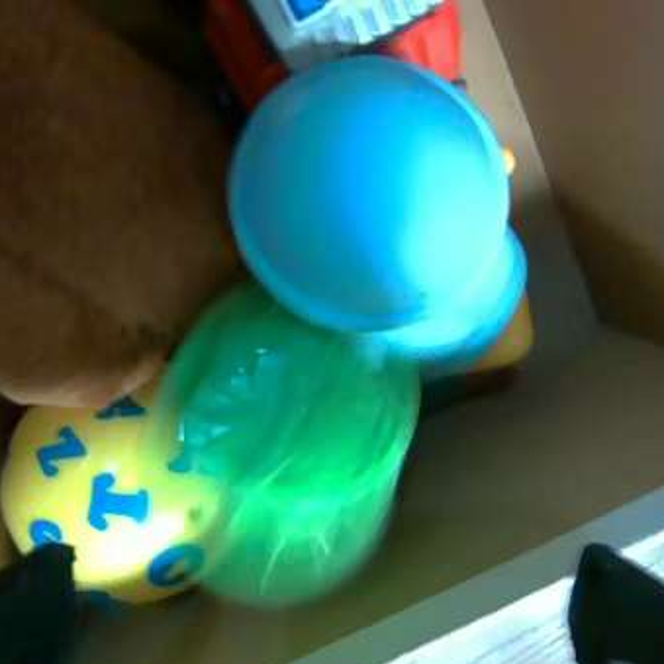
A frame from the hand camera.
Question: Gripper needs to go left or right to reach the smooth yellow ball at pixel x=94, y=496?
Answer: left

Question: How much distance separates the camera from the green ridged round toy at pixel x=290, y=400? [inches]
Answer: 4.8

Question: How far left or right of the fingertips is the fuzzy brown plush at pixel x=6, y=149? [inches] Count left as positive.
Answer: 2.1

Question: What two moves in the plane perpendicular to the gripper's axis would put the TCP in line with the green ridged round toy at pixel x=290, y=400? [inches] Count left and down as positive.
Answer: 0.1, -0.4

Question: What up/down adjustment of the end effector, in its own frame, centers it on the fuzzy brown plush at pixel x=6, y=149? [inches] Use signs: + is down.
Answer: -2.2

